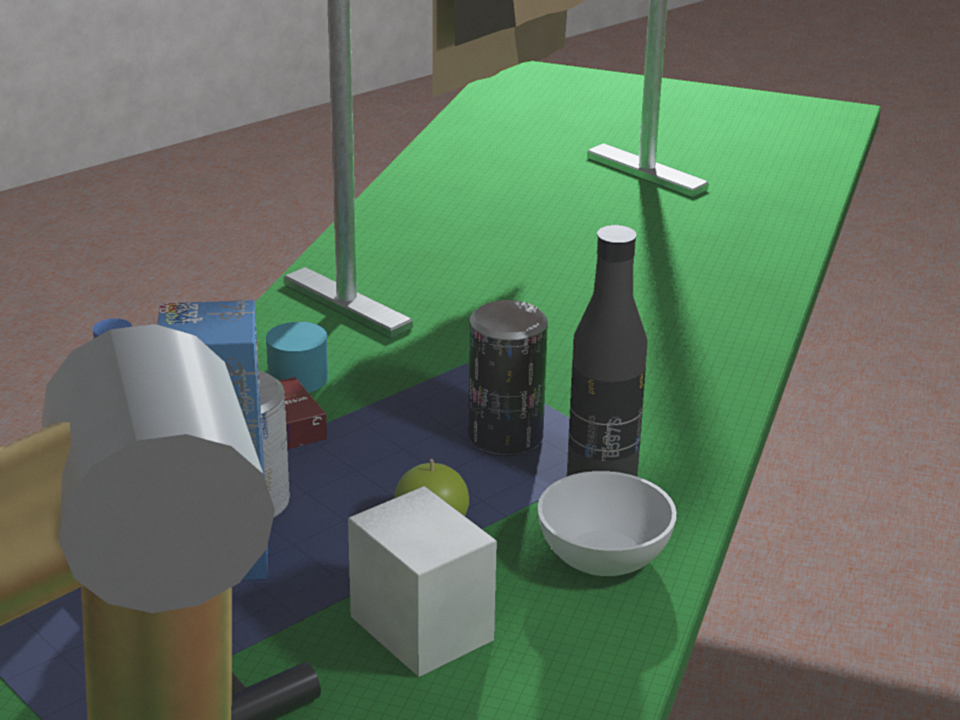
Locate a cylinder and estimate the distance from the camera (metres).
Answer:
(298, 354), 1.528 metres

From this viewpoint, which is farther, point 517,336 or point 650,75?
point 650,75

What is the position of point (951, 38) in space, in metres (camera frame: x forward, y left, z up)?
(4.947, -1.379, 0.941)

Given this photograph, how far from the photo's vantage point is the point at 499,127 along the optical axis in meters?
2.117

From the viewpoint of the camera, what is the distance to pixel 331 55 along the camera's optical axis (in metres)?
1.558

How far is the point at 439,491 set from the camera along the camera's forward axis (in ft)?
4.354

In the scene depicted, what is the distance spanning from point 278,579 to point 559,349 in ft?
1.430

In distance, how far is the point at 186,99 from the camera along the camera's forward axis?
4140mm

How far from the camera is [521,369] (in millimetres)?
1416

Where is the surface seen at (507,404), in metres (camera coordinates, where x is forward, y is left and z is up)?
(1.430, -0.023, -0.038)

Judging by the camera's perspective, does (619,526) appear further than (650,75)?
No

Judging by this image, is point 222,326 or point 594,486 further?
point 594,486

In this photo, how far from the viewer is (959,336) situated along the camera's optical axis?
3372mm

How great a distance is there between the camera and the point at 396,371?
1.587 meters

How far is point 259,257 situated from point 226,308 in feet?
7.909

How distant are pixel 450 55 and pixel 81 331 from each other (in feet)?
5.990

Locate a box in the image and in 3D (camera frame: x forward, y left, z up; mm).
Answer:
[422,579], at (1168, 40, -152)

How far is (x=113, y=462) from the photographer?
28.24 inches

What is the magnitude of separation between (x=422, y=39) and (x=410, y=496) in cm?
344.4
